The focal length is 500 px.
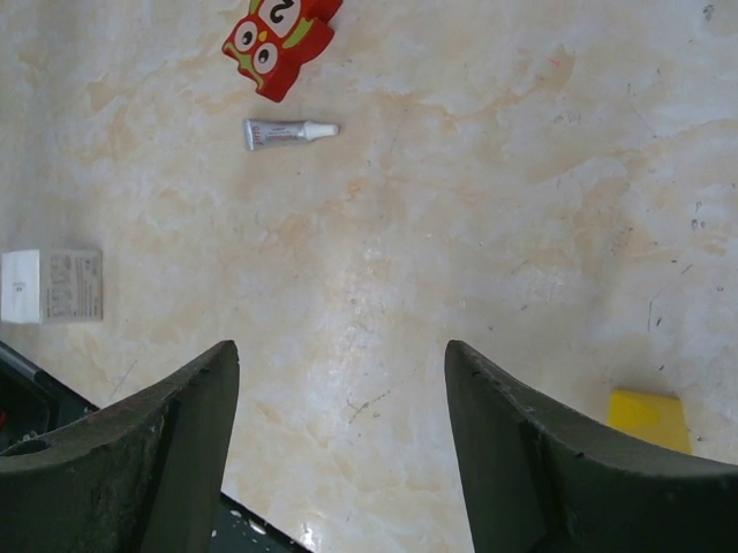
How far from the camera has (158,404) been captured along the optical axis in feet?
0.298

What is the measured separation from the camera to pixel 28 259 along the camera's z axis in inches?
13.99

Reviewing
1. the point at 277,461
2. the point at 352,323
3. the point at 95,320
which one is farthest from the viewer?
the point at 95,320

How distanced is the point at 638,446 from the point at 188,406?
0.080m

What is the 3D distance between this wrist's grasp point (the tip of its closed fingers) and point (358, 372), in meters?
0.127

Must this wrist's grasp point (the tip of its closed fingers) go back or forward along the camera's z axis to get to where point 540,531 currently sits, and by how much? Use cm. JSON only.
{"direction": "back", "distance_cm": 7.2}

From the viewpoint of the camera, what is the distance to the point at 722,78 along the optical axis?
195 mm

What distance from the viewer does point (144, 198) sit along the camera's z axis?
364 millimetres

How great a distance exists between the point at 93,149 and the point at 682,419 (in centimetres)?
43.1

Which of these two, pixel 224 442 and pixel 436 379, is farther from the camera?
pixel 436 379

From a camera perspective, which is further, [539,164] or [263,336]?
[263,336]

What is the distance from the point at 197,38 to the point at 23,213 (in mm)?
253

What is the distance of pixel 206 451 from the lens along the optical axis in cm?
11.1

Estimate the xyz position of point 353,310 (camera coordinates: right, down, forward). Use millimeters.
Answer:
(-9, 19, 275)

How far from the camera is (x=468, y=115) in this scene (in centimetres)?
24.5

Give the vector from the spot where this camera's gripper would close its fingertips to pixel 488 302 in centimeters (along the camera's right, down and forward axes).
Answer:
(6.4, -0.9, 8.9)

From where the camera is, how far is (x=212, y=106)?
0.332 meters

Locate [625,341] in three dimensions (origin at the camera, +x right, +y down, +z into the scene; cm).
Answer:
(10.7, 2.7, 21.0)

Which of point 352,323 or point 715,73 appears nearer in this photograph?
point 715,73

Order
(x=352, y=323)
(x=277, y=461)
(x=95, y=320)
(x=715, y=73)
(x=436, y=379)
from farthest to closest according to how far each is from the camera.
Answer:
(x=95, y=320), (x=277, y=461), (x=352, y=323), (x=436, y=379), (x=715, y=73)

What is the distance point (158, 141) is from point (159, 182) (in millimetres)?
31

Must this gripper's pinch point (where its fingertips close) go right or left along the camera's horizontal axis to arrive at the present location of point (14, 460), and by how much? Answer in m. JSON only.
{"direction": "left", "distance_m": 0.036}

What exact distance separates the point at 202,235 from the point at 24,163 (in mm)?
252

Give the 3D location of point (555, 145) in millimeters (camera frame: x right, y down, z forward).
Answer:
(83, -59, 225)

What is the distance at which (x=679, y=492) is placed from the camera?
0.046 metres

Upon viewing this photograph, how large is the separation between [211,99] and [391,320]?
19.7 centimetres

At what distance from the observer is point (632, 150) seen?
0.210 m
